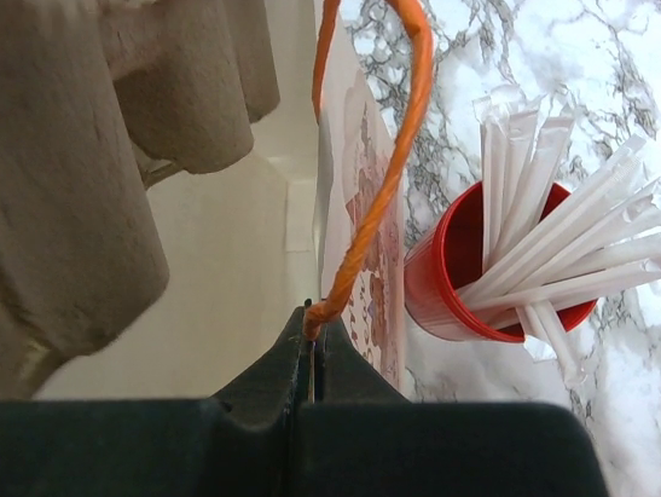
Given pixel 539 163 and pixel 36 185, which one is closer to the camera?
pixel 36 185

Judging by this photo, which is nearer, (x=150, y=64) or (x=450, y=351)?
(x=150, y=64)

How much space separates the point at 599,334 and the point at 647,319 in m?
0.049

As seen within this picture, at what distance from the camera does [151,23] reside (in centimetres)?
9.3

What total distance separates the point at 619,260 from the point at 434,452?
27.3 cm

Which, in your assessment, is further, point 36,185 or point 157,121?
point 157,121

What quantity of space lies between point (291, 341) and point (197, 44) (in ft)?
0.230

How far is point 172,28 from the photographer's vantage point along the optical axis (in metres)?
0.098

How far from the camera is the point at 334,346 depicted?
0.356ft

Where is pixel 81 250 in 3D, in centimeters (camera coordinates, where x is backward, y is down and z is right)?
(-6.4, 0.0, -3.4)

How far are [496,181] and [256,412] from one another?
250 millimetres

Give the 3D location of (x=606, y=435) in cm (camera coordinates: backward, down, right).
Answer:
(-41.4, 16.8, 24.7)

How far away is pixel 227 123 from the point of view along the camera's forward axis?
4.80 inches

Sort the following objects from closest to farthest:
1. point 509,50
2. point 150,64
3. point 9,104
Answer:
point 9,104, point 150,64, point 509,50

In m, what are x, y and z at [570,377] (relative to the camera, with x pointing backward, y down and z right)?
(-0.230, 0.064, 0.119)

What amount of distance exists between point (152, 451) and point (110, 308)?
4.5 cm

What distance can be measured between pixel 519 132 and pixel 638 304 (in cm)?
28.9

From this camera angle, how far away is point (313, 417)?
0.122ft

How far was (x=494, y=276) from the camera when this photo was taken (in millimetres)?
336

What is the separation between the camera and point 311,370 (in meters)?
0.099

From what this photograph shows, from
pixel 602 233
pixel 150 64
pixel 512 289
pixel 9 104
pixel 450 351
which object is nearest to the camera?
pixel 9 104

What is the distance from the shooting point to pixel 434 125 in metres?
0.469

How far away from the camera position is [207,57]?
108mm
